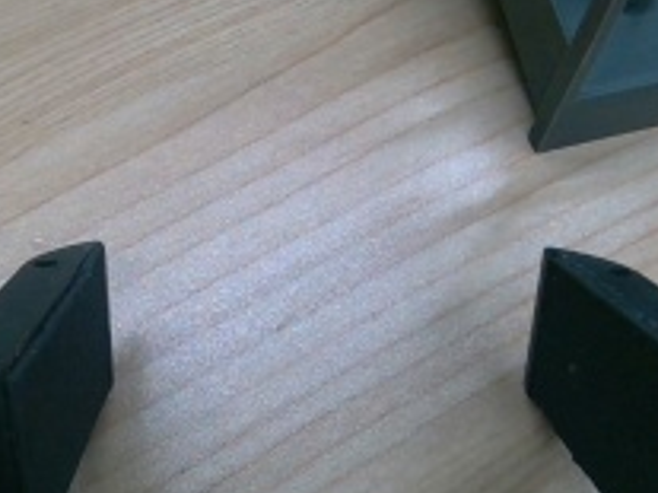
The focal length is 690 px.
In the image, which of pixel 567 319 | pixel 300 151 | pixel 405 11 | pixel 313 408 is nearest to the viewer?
pixel 567 319

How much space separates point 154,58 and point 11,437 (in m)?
0.093

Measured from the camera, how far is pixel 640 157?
134mm

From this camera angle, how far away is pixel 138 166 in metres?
0.122

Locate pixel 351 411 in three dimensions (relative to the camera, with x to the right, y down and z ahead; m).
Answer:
(0.003, 0.025, 0.104)

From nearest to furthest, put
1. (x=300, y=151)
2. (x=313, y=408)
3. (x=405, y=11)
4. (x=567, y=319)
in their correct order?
(x=567, y=319) < (x=313, y=408) < (x=300, y=151) < (x=405, y=11)

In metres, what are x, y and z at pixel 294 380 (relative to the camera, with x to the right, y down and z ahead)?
(-0.006, 0.020, 0.105)

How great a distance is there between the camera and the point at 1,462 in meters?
0.063

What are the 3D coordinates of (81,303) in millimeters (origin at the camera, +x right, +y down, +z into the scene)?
(-30, 7, 81)

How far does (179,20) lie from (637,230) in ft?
0.318

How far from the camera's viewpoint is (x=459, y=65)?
0.469 feet

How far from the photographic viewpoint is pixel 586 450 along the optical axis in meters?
0.082

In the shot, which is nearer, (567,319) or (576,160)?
(567,319)

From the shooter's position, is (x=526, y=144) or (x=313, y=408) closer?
(x=313, y=408)

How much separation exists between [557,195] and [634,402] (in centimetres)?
6.3

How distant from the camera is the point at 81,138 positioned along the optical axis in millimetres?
124

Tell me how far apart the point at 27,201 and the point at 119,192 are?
0.053 ft

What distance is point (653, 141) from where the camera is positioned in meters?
0.137

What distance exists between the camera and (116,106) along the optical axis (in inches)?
5.07

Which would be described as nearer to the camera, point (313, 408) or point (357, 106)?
point (313, 408)

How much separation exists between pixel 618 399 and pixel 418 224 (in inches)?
2.13

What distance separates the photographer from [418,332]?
112 millimetres
